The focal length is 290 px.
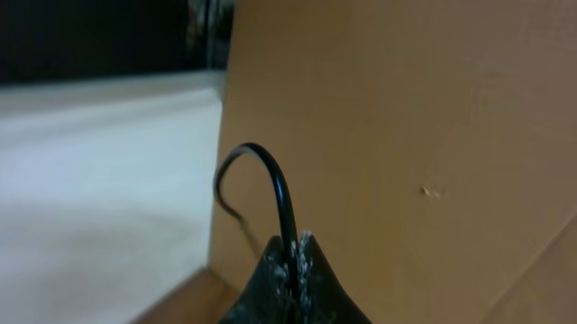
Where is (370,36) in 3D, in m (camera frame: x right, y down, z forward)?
(0.090, -0.132, 0.309)

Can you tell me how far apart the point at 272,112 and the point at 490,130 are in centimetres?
24.6

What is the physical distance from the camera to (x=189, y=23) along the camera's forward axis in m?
0.352

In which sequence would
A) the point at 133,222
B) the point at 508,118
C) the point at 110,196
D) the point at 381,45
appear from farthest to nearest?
the point at 133,222
the point at 110,196
the point at 381,45
the point at 508,118

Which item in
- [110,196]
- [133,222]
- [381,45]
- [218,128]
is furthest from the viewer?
[218,128]

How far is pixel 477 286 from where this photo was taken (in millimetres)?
337

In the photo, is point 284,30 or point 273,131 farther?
point 273,131

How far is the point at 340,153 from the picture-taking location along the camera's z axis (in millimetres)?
372

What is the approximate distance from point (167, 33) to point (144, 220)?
24.5cm

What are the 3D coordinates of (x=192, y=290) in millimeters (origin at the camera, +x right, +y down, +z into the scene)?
(-174, 242, 544)

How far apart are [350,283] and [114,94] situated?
1.302ft

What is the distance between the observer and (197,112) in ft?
1.325

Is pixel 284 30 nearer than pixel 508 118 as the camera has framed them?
No

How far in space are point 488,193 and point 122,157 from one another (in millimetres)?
400

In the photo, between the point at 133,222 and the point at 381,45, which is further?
the point at 133,222

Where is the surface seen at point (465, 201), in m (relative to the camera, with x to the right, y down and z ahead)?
(0.195, 0.044, 0.314)

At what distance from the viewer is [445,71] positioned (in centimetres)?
28.6

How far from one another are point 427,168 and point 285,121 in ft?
0.596

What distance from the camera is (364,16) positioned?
305 mm

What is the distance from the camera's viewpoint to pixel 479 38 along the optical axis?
0.263 meters

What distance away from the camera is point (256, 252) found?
0.509 metres

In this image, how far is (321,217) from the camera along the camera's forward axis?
417mm

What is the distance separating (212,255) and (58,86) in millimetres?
399
